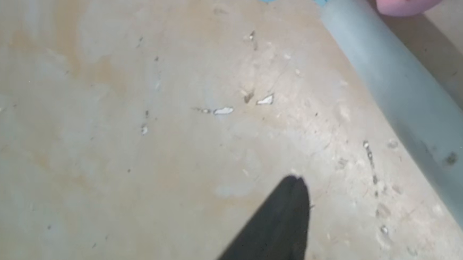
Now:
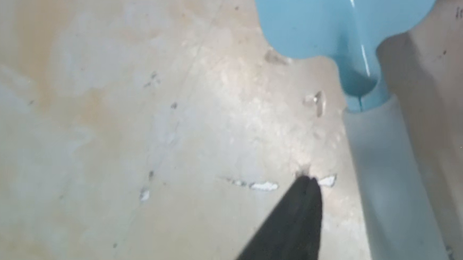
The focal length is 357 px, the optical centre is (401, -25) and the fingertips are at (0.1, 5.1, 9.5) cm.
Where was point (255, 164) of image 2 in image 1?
[215, 95]
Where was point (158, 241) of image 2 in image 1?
[156, 163]
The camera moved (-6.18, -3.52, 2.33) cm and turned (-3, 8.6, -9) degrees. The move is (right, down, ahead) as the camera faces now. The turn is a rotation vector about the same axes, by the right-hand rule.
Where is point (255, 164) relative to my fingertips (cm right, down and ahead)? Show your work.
In image 1: (215, 95)
Lens distortion: small
With the camera's turn undone = (215, 95) rotated by (3, -8.6, 9) degrees = (127, 48)
Parallax in x = 127 - 255 = -128 px
Pixels from centre = 127 - 401 = -274 px
Depth = (focal length * move right - pixels from centre * move ahead) / parallax = (357 * (-6.18) - (-274) * 2.33) / (-128) = (-2206.26 - (-638.42)) / (-128) = -1567.84 / (-128) = 12.2 cm
Right of the camera ≈ -5.0 cm
Down from the camera ≈ 6.1 cm
Offset = (right, down, depth) - fingertips = (-5.0, 6.1, 12.2) - (0.1, 5.1, 9.5) = (-5.1, 1.0, 2.7) cm
Between the fingers? no
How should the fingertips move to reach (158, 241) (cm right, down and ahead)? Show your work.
In image 1: (156, 163)
Lens distortion: small
With the camera's turn undone = (156, 163) rotated by (3, -8.6, 9) degrees = (46, 114)
Parallax in y = 114 - 241 = -127 px
Pixels from centre = 114 - (-25) = 139 px
Depth = (focal length * move down - pixels from centre * move ahead) / parallax = (357 * (-3.52) - 139 * 2.33) / (-127) = (-1256.64 - 323.87) / (-127) = -1580.51 / (-127) = 12.4 cm
Right of the camera ≈ -8.5 cm
Down from the camera ≈ 8.6 cm
Offset = (right, down, depth) - fingertips = (-8.5, 8.6, 12.4) - (0.1, 5.1, 9.5) = (-8.6, 3.5, 2.9) cm
Between the fingers? no
